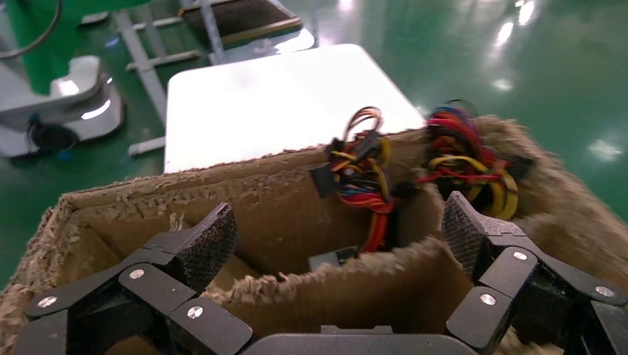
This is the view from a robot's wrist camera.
Does the camera see pixel (229, 126) at a greater distance than pixel (313, 340)? Yes or no?
Yes
Can you tell me whether pixel (398, 279) or pixel (147, 119) is closer to the camera?
pixel (398, 279)
Is pixel (542, 172) nearer the camera than pixel (15, 85) is? Yes or no?
Yes
Distance between pixel (15, 85) and pixel (590, 259) please
Give it in cm. Just the number.
210.3
